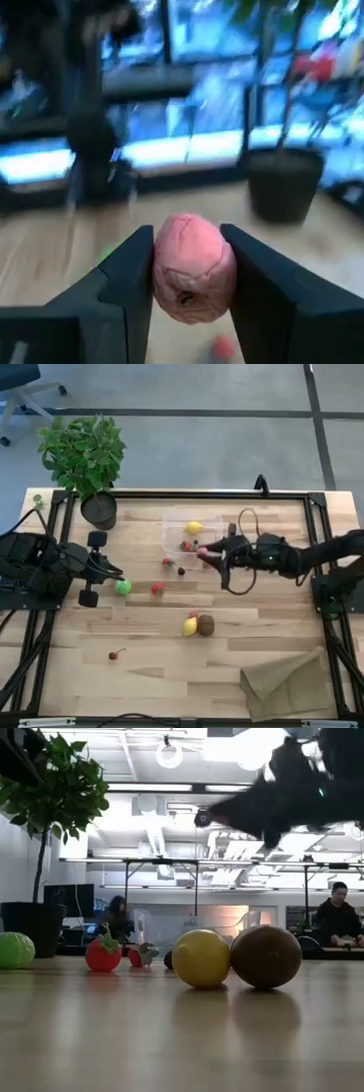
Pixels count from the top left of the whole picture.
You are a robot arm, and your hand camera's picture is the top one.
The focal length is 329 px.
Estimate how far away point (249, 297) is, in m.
0.078
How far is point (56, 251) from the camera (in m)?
0.466
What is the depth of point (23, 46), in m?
0.302
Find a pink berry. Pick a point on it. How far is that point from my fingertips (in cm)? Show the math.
Where the fingertips would meet: pixel (190, 239), depth ≈ 10.9 cm
Pink berry: pixel (186, 268), depth ≈ 7.9 cm
Ahead = object depth - fingertip depth = 7.9 - 10.9 = -3.0 cm
Right of the fingertips ≈ -0.4 cm
Down from the fingertips ≈ 0.2 cm
Straight-line distance = √(ahead² + right² + down²) = √((-3.0)² + (-0.4)² + 0.2²) = 3.0 cm
